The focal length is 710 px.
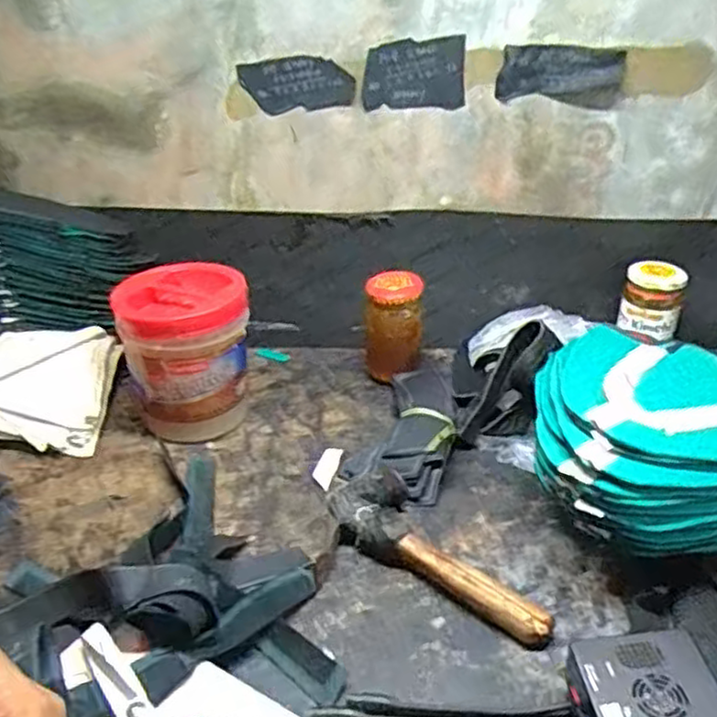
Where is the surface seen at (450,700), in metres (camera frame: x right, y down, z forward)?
(0.060, 0.223, 0.466)

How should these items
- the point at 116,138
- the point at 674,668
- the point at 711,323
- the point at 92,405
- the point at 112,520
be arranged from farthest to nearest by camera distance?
the point at 711,323, the point at 116,138, the point at 92,405, the point at 112,520, the point at 674,668

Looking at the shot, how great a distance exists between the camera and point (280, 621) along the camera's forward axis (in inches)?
19.70

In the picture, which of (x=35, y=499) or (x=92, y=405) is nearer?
(x=35, y=499)

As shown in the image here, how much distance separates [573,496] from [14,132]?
2.200ft

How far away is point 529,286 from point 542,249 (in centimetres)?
4.8

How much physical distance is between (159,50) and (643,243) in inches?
21.97

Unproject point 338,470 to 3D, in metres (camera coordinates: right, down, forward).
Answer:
(-0.018, 0.103, 0.653)

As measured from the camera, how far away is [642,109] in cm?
74.7

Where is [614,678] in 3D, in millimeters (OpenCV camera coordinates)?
(153, 191, 426)

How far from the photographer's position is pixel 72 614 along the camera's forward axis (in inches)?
19.97

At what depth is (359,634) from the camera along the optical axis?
50.9 cm

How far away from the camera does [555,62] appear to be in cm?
72.5

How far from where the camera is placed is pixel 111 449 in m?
0.674

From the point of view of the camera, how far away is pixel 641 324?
30.96 inches

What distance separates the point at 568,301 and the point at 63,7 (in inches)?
24.51

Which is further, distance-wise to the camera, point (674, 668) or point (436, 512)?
point (436, 512)

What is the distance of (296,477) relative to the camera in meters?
0.648

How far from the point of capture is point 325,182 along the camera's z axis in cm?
79.0

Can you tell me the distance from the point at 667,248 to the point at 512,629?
0.506 metres

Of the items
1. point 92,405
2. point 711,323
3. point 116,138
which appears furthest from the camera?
point 711,323

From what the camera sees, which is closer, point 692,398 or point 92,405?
point 692,398

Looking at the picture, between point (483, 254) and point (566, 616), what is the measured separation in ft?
1.433
